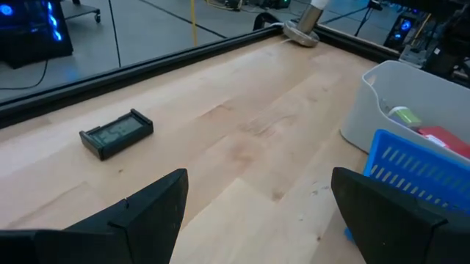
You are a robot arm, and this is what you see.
<question>Drag the blue basket at (431, 177) horizontally toward the nearest side edge of the frame. Which of its sides is at the front, right or left?</question>
<answer>right</answer>
<question>Which side of the frame, left or right, holds the blue basket at (431, 177)?</question>
<answer>right</answer>
<question>If the robot kept only the right half of the image, would the part of the white bin at (397, 85) still be visible?</question>
<answer>yes</answer>
<question>Would turning the camera right reduce the error in centring the white bin at (397, 85)?</question>
<answer>yes</answer>
